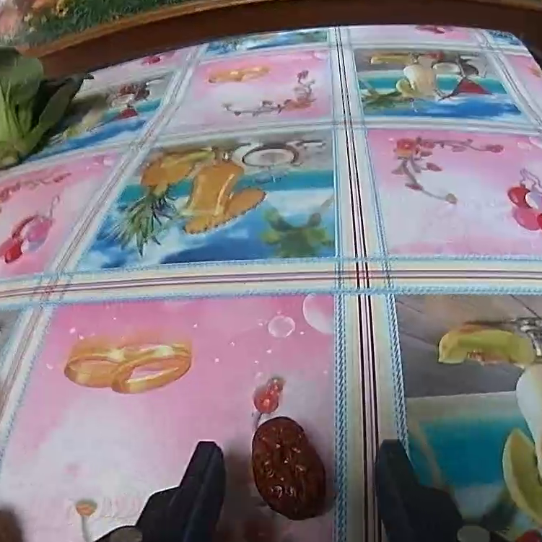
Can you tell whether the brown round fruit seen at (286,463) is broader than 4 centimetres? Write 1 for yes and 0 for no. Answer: 0
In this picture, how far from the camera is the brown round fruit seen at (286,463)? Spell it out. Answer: twelve centimetres
